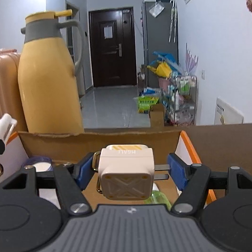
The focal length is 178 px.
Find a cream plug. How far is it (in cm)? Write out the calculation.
Position in the image: (126, 172)
Opposite edges: (97, 172), (154, 172)
Span in pixels = 154 − 97 = 57 px
Physical span ≈ 3.8 cm
Distance = focal length × physical span / span in pixels = 178 × 3.8 / 57 = 11.9 cm
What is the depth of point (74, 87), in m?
0.378
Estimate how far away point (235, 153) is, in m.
0.328
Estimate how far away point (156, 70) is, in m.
2.524
